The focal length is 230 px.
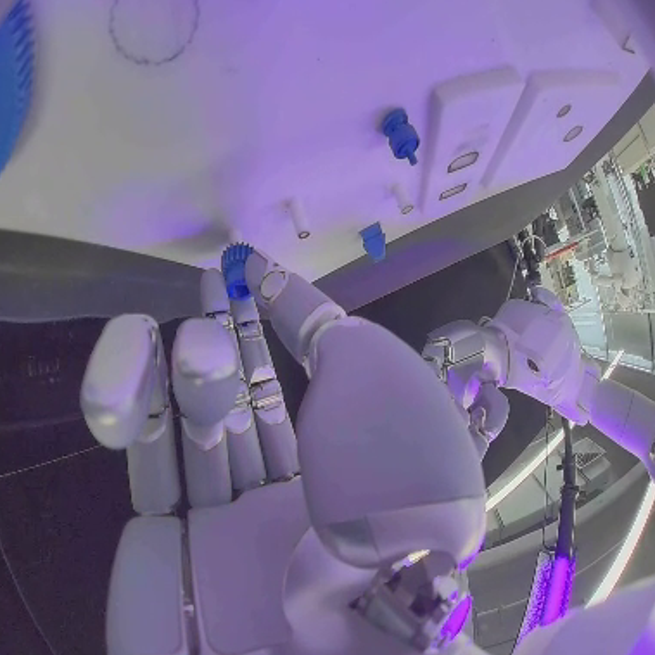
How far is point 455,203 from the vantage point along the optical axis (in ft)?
0.677

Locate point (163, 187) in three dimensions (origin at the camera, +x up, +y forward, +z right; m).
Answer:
(0.050, 0.080, -0.070)

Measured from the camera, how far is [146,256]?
118mm

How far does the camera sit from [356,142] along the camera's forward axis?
0.358 feet

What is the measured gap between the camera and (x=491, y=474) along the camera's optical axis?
1119mm

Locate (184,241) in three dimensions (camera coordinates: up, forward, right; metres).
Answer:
(0.042, 0.118, -0.083)

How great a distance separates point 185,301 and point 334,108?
0.600 ft

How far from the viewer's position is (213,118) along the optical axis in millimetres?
67

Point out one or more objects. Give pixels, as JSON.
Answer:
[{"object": "small blue gear", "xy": [234, 258]}]

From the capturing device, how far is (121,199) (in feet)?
0.233

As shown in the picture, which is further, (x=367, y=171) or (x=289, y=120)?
(x=367, y=171)

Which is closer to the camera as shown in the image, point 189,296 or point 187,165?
point 187,165

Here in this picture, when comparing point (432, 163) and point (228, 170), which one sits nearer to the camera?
point (228, 170)

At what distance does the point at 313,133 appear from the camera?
94 millimetres

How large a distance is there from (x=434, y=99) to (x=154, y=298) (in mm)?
223

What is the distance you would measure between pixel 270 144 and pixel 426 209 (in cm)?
16.2

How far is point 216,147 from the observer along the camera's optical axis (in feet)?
0.259

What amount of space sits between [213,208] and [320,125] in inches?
2.50
